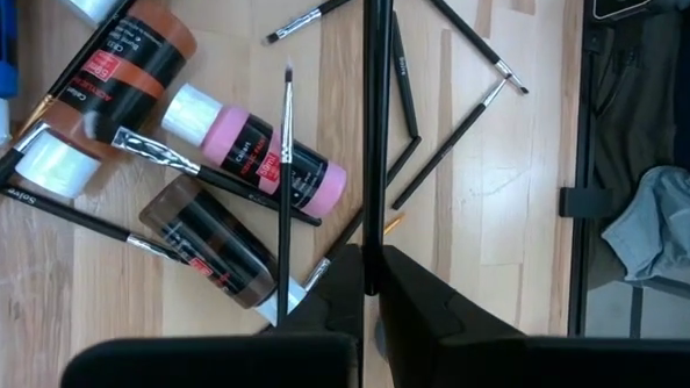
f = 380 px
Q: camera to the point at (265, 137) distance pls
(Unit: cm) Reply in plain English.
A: From where the picture was taken, the point at (265, 137) is about 20 cm away.
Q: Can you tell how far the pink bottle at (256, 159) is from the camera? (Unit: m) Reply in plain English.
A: The distance between the lens and the pink bottle at (256, 159) is 0.19 m.
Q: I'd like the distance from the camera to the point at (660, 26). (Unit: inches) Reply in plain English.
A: The point at (660, 26) has a depth from the camera of 24 in.
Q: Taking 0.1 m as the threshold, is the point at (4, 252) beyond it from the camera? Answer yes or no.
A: Yes.
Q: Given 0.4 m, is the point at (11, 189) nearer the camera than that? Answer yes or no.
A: Yes.
